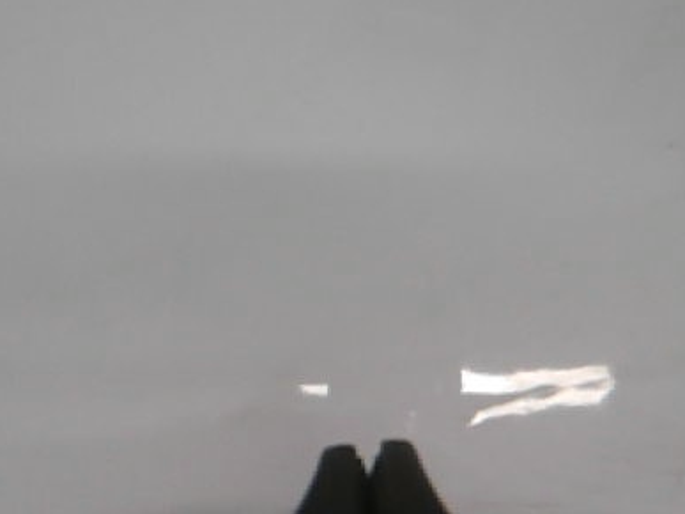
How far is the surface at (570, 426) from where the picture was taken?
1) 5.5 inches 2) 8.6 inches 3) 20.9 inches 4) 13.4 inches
1) 5.5 inches
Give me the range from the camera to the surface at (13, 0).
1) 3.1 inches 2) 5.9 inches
2) 5.9 inches
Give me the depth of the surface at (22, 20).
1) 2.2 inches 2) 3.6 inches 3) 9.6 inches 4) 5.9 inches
4) 5.9 inches
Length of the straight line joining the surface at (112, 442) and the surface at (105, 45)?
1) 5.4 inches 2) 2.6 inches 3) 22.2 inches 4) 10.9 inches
2) 2.6 inches
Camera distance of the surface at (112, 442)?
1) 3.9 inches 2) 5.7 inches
2) 5.7 inches
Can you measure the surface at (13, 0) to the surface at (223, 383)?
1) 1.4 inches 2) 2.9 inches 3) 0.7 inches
2) 2.9 inches
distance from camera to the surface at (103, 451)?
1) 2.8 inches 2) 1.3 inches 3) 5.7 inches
3) 5.7 inches
